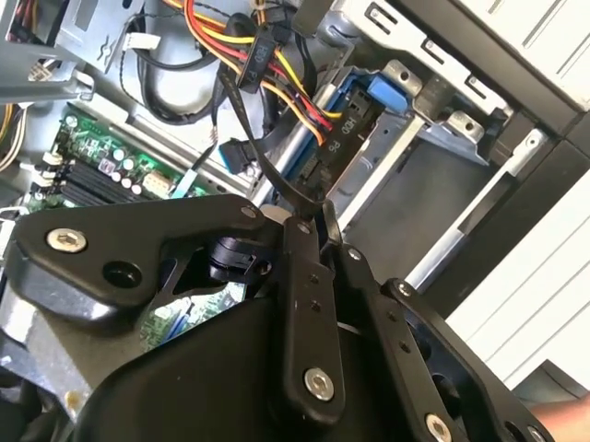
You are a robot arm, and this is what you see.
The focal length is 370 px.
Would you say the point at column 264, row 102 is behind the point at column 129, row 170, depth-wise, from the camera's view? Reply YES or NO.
NO
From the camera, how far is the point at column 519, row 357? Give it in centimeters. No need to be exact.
41
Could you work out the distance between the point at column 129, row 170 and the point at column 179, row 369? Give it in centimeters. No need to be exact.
27
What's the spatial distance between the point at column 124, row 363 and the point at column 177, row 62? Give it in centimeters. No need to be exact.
27
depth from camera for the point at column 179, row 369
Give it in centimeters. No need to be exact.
6
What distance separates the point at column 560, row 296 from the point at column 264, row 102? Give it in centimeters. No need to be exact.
38
